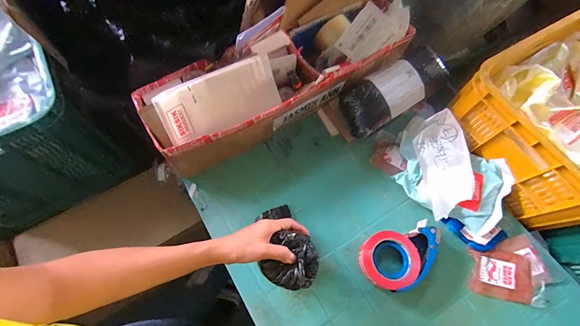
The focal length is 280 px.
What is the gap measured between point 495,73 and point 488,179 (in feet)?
0.792

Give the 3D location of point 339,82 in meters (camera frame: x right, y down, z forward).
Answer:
(0.111, -0.182, 0.634)

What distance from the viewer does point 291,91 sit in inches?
24.42

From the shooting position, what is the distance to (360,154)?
27.55 inches

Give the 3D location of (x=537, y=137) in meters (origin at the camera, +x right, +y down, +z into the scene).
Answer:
(0.452, -0.046, 0.511)

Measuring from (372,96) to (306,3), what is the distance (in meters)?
0.241

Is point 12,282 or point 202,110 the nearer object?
point 12,282

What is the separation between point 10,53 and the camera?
0.586 m

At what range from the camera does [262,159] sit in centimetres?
68.5

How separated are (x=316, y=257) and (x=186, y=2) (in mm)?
818

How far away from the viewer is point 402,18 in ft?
1.934

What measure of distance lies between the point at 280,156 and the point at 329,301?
0.340 metres

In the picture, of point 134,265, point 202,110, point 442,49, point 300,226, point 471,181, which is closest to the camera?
point 134,265

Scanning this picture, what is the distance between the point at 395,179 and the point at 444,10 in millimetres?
833

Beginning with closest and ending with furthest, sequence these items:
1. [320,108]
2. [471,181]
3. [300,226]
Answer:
[300,226], [471,181], [320,108]

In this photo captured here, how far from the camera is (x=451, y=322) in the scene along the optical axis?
0.557m

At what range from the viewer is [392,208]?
2.131 ft

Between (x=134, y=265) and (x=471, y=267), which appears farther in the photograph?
(x=471, y=267)

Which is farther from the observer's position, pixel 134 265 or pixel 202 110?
pixel 202 110

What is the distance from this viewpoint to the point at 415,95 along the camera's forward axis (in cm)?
63.4

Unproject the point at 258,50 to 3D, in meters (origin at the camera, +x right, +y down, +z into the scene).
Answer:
(-0.065, -0.235, 0.582)

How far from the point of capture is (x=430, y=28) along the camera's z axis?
3.649 feet
